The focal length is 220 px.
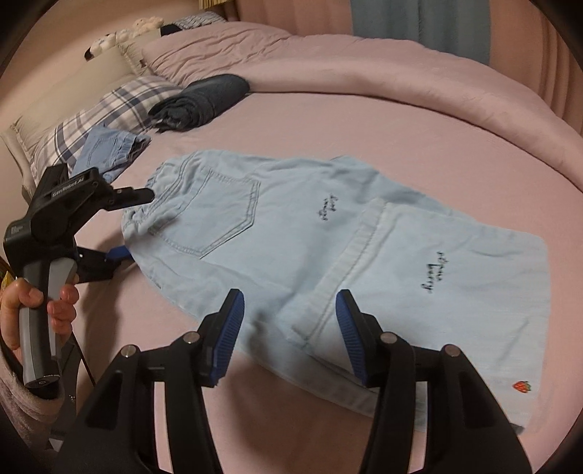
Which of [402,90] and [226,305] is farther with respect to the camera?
[402,90]

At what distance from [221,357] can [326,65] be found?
527mm

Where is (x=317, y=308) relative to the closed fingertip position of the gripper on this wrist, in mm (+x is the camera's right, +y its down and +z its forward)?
(15, 6, 2)

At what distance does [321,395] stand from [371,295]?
68 mm

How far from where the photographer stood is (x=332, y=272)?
0.144 metres

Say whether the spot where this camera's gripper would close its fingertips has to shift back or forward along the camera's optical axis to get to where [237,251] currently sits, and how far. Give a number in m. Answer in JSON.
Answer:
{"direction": "forward", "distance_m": 0.041}

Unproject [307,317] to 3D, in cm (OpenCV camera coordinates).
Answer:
(1.0, 4.7, 12.9)

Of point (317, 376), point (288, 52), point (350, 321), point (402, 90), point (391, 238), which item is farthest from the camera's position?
point (288, 52)

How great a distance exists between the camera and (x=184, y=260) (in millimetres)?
174

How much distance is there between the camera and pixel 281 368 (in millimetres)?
118

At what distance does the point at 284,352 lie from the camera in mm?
123

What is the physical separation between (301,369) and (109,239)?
296 millimetres

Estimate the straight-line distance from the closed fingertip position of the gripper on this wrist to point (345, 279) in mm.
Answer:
37

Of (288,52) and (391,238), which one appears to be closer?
(391,238)

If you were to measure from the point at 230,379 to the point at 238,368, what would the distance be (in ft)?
0.033

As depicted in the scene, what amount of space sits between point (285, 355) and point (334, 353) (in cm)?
2.9

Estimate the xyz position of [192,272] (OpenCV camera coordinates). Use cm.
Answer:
(-7.8, 2.6, 16.5)

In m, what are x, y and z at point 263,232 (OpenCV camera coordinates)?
(-0.021, -0.005, 0.174)

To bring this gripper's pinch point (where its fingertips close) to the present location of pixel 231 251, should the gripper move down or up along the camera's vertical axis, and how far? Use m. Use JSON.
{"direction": "up", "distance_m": 0.027}

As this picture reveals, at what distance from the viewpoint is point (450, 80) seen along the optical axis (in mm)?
265

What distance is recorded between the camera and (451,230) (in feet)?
0.482

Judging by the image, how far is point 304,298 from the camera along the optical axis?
138 mm

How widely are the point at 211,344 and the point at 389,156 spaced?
0.885 ft

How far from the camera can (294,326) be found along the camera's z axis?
0.128 meters

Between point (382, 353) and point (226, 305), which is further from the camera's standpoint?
point (226, 305)

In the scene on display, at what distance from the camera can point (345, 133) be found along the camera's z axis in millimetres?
293

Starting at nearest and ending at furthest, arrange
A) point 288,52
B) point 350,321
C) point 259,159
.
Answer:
point 350,321 → point 259,159 → point 288,52
